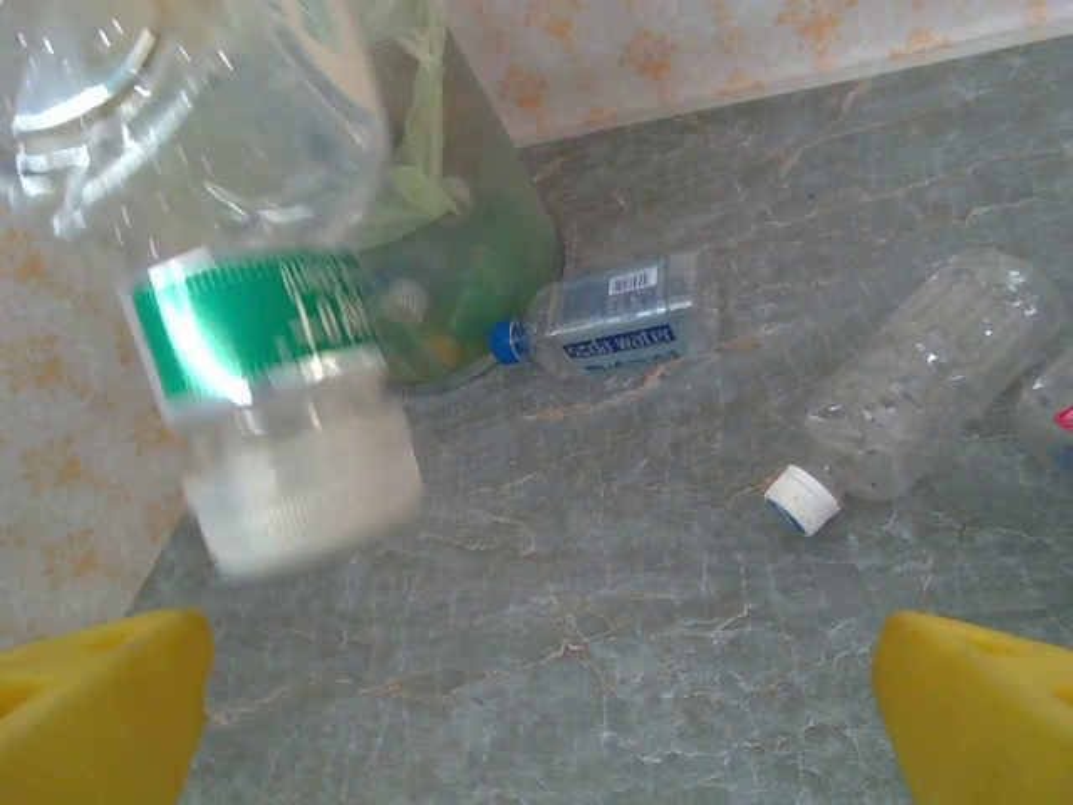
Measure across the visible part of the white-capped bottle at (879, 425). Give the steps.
True size ≈ 16.2 cm
Opposite edges: (787, 518), (1036, 269)
Apparent size = √((1036 - 787)² + (518 - 269)²) = 352 px
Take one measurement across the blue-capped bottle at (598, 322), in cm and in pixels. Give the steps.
True size ≈ 6.4 cm
Opposite edges: (588, 276), (609, 369)
Apparent size = √((609 - 588)² + (369 - 276)²) = 95 px
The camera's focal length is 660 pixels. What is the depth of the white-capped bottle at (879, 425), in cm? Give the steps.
Distance from the camera = focal length · true size / apparent size = 660 · 16.2 / 352 = 30.4 cm
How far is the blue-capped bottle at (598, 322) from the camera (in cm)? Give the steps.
Distance from the camera = focal length · true size / apparent size = 660 · 6.4 / 95 = 44.5 cm
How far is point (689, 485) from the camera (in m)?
0.392
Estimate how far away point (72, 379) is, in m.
0.615
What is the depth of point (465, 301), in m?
0.472
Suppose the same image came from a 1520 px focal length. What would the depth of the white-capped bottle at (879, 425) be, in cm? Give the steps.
Distance from the camera = focal length · true size / apparent size = 1520 · 16.2 / 352 = 70.0 cm
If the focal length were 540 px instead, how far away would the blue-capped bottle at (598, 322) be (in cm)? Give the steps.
Distance from the camera = focal length · true size / apparent size = 540 · 6.4 / 95 = 36.4 cm
